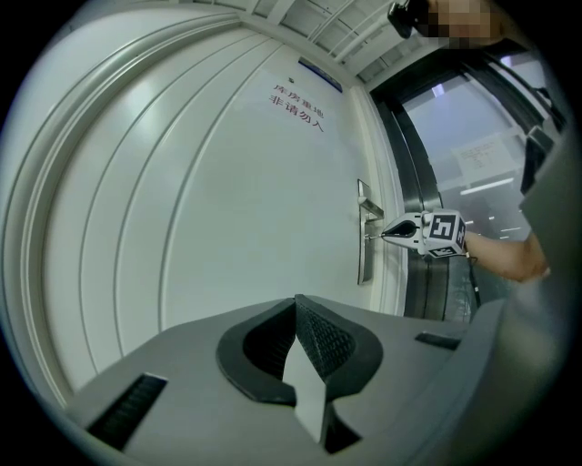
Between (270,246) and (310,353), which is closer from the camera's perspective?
(310,353)

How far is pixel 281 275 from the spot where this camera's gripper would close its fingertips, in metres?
0.138

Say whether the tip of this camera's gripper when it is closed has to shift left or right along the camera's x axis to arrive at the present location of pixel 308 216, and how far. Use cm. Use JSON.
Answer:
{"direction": "right", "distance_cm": 2.6}

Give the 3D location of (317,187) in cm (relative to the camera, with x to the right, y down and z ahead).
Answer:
(6.0, -10.4, 31.9)

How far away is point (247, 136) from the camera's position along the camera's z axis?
24.1 cm

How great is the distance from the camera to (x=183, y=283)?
0.524 feet

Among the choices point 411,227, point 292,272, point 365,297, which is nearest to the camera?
point 292,272

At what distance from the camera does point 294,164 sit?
292mm

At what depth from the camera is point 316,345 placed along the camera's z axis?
3.02 inches

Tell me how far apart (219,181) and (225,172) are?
20 millimetres

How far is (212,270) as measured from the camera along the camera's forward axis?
185 mm

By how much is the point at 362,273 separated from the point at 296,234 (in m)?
0.241

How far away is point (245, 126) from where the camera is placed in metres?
0.240

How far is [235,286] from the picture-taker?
199 millimetres

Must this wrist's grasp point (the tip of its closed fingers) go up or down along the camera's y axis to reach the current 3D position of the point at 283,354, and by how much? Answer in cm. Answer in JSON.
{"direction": "down", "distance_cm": 3.9}

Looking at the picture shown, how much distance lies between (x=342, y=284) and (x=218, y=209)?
318 millimetres

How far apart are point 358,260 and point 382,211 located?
0.155m

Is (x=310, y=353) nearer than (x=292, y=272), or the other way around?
(x=310, y=353)

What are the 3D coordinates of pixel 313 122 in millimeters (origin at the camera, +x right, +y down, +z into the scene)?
(62, -335, 356)

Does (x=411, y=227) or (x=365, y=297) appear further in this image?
(x=365, y=297)

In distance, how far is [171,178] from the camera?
0.165 m

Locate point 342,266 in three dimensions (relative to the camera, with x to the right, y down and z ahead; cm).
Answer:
(12.4, 8.9, 32.7)

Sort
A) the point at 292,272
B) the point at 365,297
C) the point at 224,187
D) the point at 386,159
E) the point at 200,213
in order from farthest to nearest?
the point at 386,159, the point at 365,297, the point at 292,272, the point at 224,187, the point at 200,213

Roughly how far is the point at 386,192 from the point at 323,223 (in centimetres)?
34.4

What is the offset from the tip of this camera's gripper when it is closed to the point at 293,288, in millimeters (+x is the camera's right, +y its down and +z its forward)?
(-8, 58, 140)

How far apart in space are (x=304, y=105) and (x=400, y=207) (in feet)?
1.926

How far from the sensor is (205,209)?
0.626 feet
